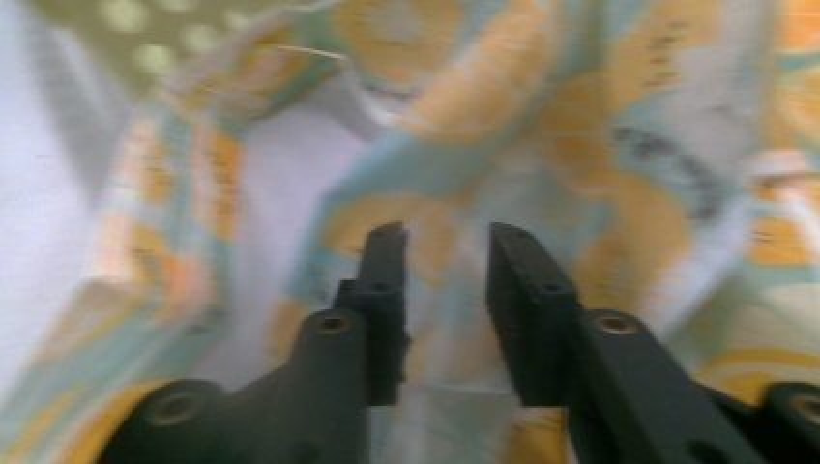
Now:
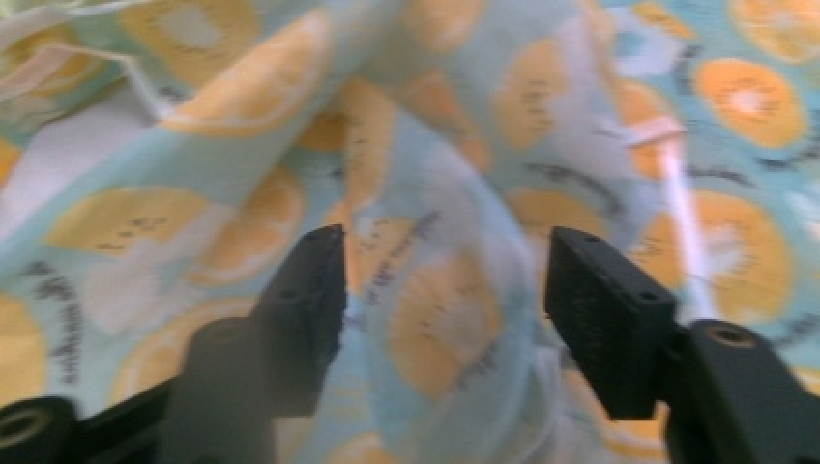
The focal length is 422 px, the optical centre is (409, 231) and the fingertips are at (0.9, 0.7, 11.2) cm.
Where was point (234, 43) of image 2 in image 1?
[435, 33]
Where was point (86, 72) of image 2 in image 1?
[293, 68]
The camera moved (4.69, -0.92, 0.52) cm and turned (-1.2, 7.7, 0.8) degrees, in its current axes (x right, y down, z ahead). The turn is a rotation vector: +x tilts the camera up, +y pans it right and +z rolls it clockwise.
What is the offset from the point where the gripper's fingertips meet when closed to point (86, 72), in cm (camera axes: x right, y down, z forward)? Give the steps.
Same point in image 1: (293, 68)
Lens distortion: small
Without the rotation = (293, 68) rotated by (1.2, -7.7, -0.8) degrees = (225, 52)
Shift in x = 225 - 86 = 139 px
Pixels from centre = 225 - 409 = -184 px
Depth = (focal length * move right - pixels from centre * move ahead) / shift = (422 * 4.69 - (-184) * 0.52) / 139 = (1979.18 - (-95.68)) / 139 = 2074.86 / 139 = 14.9 cm
Right of the camera = (x - centre x) * depth / focal length = (86 - 409) * 14.9 / 422 = -11.4 cm
Down from the camera = (y - centre y) * depth / focal length = (72 - 231) * 14.9 / 422 = -5.6 cm
Offset = (right, down, depth) - fingertips = (-11.4, -5.6, 14.9) - (0.9, 0.7, 11.2) = (-12.3, -6.3, 3.7) cm
Between the fingers? no
